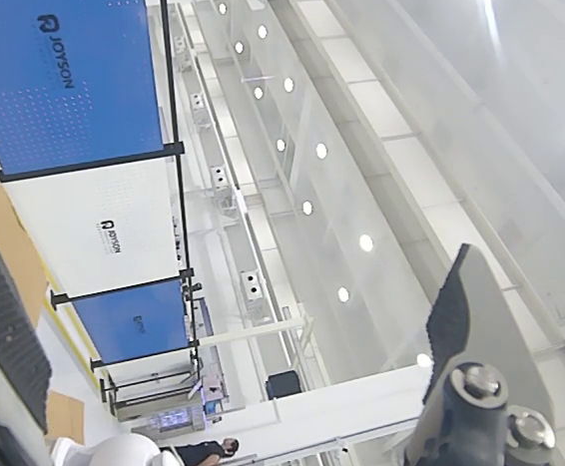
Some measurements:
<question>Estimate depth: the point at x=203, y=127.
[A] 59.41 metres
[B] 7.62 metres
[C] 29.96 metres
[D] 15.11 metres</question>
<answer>B</answer>
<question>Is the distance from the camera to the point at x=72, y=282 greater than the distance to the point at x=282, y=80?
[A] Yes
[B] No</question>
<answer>B</answer>
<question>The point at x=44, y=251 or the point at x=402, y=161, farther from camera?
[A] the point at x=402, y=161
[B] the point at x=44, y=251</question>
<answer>A</answer>
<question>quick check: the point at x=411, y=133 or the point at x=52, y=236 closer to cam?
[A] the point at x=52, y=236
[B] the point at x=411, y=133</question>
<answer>A</answer>
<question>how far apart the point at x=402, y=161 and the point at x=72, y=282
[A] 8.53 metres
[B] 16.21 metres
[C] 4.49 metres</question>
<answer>C</answer>
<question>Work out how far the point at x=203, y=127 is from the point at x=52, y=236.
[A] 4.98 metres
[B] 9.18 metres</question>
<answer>A</answer>
